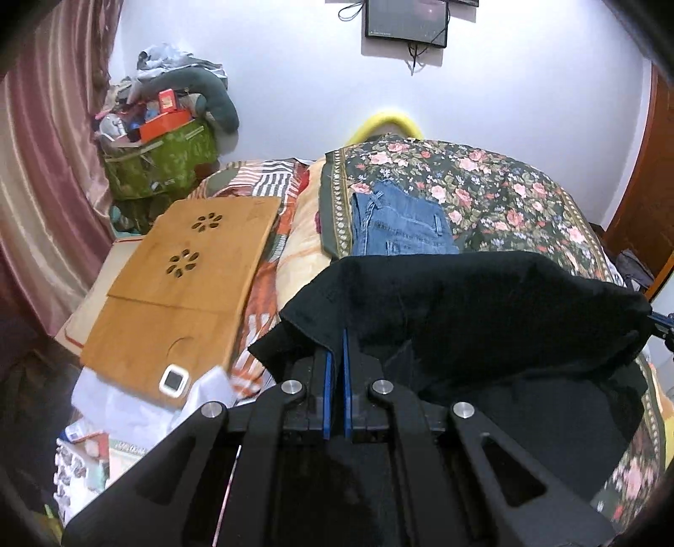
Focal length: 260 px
What's the depth of the wooden lap desk @ (181, 290) in this frame? A rough figure will do.
=> 0.41 metres
What depth would a depth sensor at the camera report for the floral bedspread @ (505, 189)? A rough figure will do.
=> 0.55 metres
From the camera's viewpoint, is point (375, 141) closer in than point (319, 134)?
=> Yes
Range to point (137, 137)? A rough figure will do.
=> 0.82 metres
Seen from the camera, which is farther off, point (330, 242) or point (162, 346)?
=> Point (330, 242)
What's the distance from my viewpoint to point (361, 106)? A rough figure will do.
=> 1.16 metres
how far is point (137, 137) from the floral bedspread @ (505, 189) in real life
A rough figure will do.
=> 1.47 metres
What is the distance between the camera and point (361, 251)? A rough figure will do.
=> 0.42 metres
